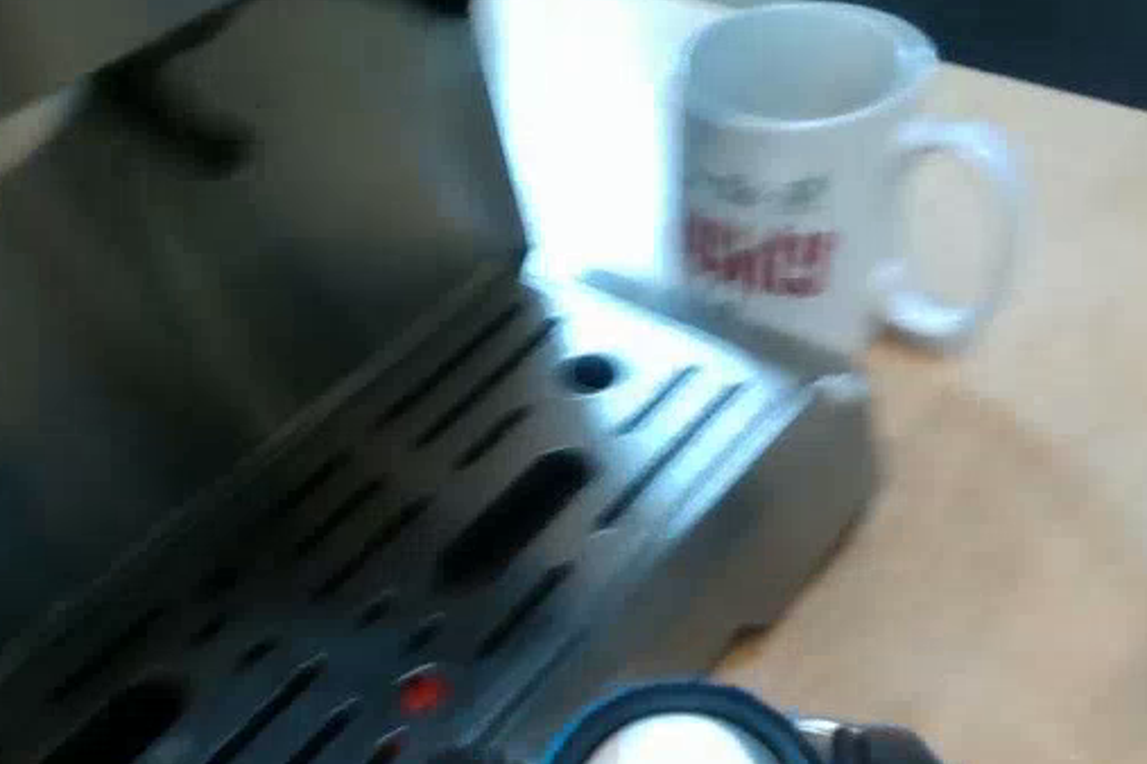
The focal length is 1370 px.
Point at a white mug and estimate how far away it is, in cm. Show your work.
Pixel: (806, 132)
Opposite edges: (679, 174), (1016, 174)
Size in the image = 1016 - 679 = 337 px
Actual size ≈ 10.4 cm
Distance from the camera = focal length * actual size / size in the image = 1370 * 10.4 / 337 = 42.3 cm
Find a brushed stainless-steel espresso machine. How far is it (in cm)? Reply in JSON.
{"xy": [288, 500], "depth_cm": 36.6}
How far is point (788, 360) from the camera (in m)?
0.39
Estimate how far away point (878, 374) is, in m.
0.47
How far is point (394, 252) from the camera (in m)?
0.39
